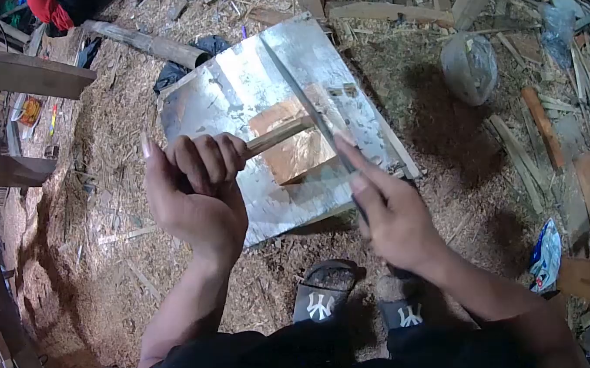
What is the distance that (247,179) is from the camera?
1.268 feet

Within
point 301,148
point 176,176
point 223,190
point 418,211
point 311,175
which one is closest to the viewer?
point 176,176

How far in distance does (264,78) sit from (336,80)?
4.33 inches

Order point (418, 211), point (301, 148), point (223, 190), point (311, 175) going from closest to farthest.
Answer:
1. point (223, 190)
2. point (418, 211)
3. point (301, 148)
4. point (311, 175)

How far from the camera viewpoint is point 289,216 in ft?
1.233

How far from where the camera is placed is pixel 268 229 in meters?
0.377

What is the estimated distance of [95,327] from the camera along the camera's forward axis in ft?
2.313

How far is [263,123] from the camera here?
0.348 metres

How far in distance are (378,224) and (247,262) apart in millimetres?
421

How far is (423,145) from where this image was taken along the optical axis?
50.4 cm

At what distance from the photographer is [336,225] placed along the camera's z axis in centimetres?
53.4

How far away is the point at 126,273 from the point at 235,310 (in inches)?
16.75

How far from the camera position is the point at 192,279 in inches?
9.15

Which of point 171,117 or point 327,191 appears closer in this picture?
point 327,191

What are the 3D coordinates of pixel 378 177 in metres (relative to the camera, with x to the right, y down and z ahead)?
(0.085, -0.007, 0.264)

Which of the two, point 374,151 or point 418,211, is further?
point 374,151

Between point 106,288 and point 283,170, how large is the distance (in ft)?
2.893

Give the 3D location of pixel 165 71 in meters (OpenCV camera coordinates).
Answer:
(-0.366, -0.325, 0.648)

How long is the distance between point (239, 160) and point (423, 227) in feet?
0.605

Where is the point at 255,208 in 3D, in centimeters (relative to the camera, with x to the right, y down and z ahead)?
(-5.8, 3.5, 38.3)

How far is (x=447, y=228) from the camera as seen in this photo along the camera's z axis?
491mm

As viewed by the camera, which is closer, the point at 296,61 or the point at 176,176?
the point at 176,176

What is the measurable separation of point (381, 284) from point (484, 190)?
0.304 m
